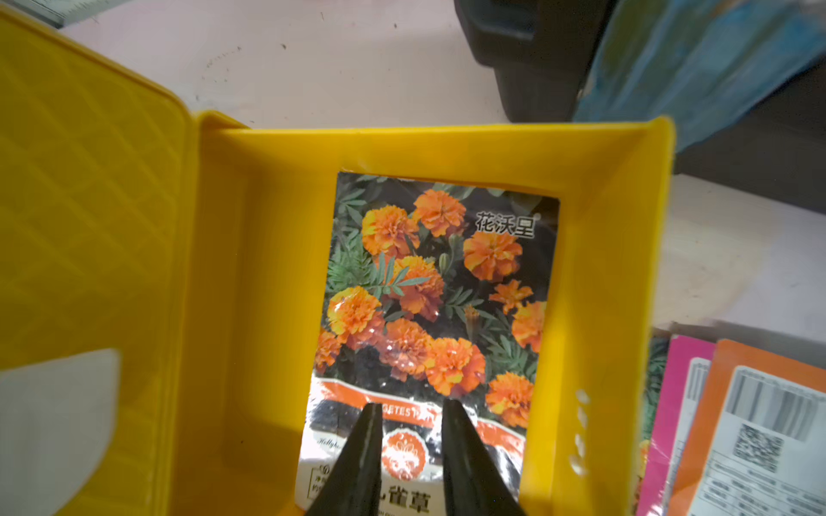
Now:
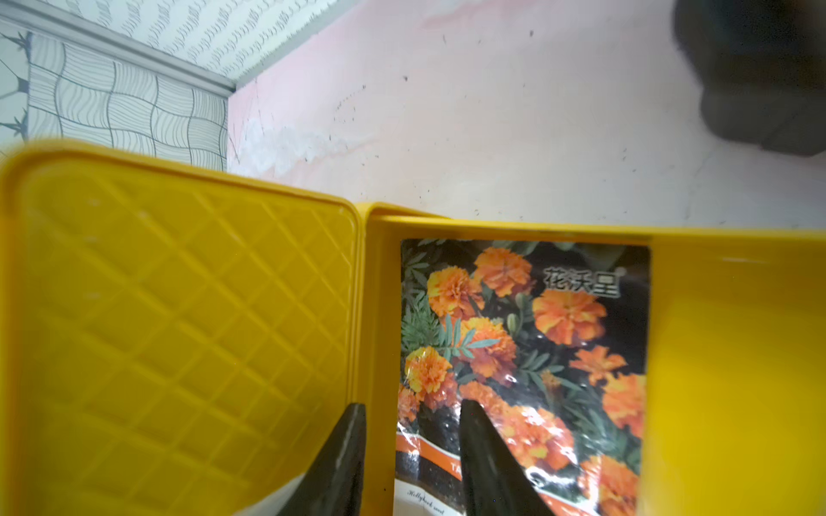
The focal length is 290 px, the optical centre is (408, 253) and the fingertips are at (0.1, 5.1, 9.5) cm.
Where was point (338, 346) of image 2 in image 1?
[161, 239]
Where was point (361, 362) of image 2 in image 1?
[194, 265]
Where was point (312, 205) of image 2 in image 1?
[127, 83]
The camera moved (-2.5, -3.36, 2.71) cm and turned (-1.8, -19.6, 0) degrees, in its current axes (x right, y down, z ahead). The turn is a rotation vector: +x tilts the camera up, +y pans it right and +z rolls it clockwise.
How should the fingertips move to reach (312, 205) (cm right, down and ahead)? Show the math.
Same point in image 1: (127, 83)
Lens distortion: small, but non-square pixels can throw off triangulation
Depth ≈ 8.7 cm
Right of the camera = (x - centre x) · depth / focal length = (312 - 408) · 8.7 / 290 = -2.9 cm
Down from the camera = (y - centre y) · depth / focal length = (205 - 253) · 8.7 / 290 = -1.4 cm
From the fingertips = (right, down, depth) - fingertips = (-2.9, -1.4, 8.7) - (0.1, 5.1, 9.5) = (-3.0, -6.5, -0.8) cm
If I closed now, would that point be between the fingertips? no
